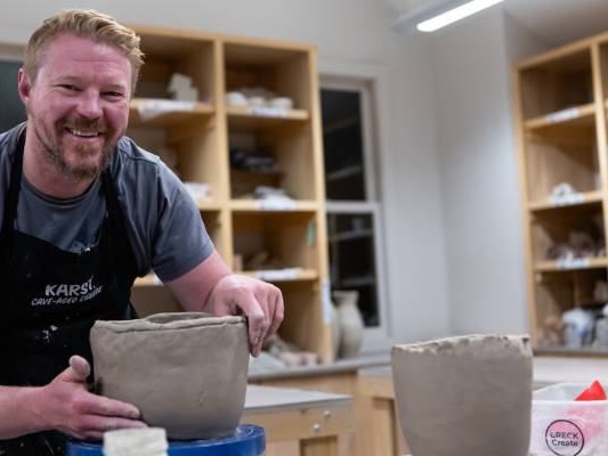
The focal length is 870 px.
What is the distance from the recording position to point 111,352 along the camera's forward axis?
1184 mm

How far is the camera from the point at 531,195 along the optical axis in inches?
187

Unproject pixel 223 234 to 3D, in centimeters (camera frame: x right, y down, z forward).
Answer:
(-38, 3, 404)

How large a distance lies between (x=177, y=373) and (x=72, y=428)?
0.51ft

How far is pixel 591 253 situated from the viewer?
4476 millimetres

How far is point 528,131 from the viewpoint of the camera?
15.6ft

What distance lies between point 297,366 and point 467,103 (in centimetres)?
202

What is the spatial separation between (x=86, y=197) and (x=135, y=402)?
599 mm

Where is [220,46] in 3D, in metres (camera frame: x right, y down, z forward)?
(-0.39, -0.86, 4.13)

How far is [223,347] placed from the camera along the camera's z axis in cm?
121

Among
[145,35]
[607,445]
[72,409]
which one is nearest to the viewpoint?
[72,409]

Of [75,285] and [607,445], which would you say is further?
[75,285]

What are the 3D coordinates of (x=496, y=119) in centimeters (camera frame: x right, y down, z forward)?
(109, -61, 492)

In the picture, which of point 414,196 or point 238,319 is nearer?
point 238,319

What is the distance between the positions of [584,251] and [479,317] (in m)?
0.79

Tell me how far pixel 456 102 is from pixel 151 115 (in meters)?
2.07

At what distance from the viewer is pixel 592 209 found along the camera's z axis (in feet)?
15.9

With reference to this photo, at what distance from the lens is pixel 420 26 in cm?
385

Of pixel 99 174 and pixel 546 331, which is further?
pixel 546 331

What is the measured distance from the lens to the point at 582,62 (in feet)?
15.5

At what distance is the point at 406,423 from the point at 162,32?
3.05 metres

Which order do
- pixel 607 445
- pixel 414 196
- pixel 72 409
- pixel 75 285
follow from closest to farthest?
1. pixel 72 409
2. pixel 607 445
3. pixel 75 285
4. pixel 414 196

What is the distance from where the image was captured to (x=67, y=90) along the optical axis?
1.45 m
